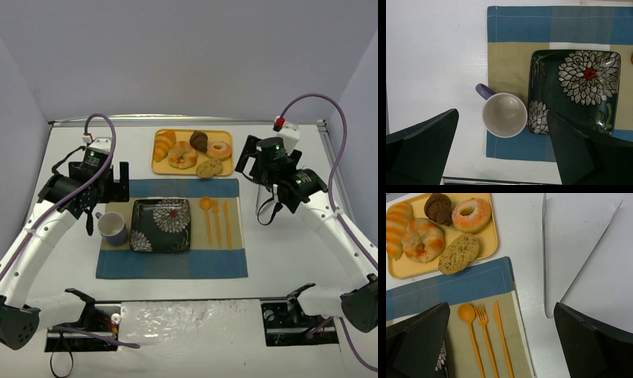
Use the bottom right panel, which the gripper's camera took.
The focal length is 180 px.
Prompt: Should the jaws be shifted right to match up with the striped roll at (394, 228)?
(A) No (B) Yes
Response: A

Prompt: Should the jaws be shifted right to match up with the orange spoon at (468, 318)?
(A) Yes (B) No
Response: B

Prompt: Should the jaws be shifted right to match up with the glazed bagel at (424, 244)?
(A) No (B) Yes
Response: A

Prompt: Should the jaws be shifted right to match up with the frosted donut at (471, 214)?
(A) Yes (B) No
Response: B

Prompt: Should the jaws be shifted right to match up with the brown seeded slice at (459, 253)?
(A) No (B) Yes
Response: A

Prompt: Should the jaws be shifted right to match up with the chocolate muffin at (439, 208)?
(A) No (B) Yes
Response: A

